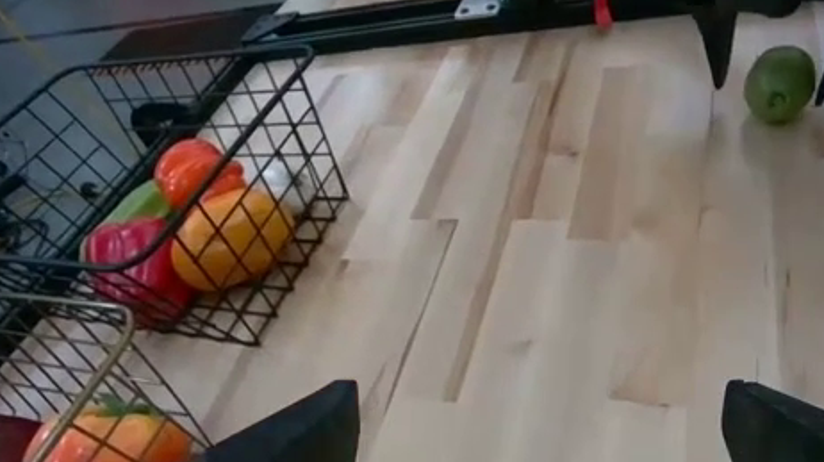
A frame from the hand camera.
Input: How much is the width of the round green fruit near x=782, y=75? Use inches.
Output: 1.8 inches
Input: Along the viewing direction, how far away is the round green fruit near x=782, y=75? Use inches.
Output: 16.0 inches
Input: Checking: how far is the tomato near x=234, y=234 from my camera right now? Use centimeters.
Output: 41.6 centimeters
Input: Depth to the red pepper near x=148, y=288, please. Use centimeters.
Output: 41.7 centimeters
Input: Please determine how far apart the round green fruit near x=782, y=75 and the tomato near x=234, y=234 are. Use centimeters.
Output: 40.7 centimeters
